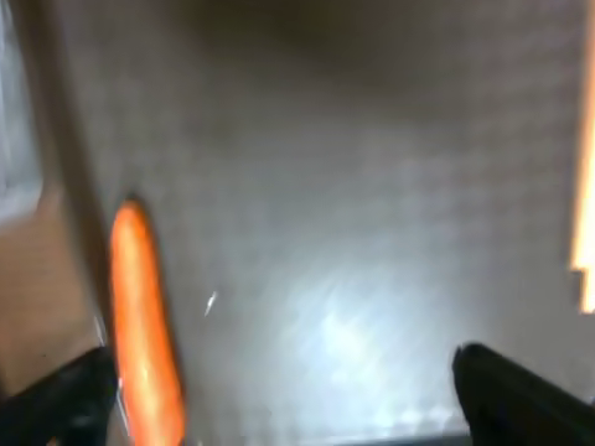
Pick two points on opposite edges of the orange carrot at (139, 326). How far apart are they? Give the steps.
Physical span ≈ 2.7 cm
Edge pixels: (115, 331), (165, 321)
Span in the image = √((165 - 115)² + (331 - 321)²) = 51 px
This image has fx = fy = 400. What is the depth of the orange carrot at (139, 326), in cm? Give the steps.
Distance from the camera = focal length × physical span / span in the image = 400 × 2.7 / 51 = 21.2 cm
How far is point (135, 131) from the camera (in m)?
0.201
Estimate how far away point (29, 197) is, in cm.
20.8
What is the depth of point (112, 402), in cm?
9.4
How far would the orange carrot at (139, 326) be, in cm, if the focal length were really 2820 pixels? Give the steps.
Distance from the camera = focal length × physical span / span in the image = 2820 × 2.7 / 51 = 149.3 cm
